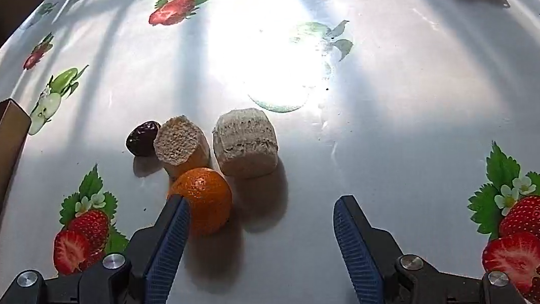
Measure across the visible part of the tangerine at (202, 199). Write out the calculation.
Real size ≈ 3.3 cm
Endpoints: (186, 171), (220, 228)
Size in pixels = √((220 - 186)² + (228 - 171)²) = 66 px
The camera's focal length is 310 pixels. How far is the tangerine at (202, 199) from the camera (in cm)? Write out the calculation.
Depth = focal length × real size / size in pixels = 310 × 3.3 / 66 = 15.5 cm
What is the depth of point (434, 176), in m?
0.142
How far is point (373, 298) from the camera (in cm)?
7.2
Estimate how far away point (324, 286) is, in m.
0.127
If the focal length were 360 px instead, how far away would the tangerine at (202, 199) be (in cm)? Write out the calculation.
Depth = focal length × real size / size in pixels = 360 × 3.3 / 66 = 18.0 cm
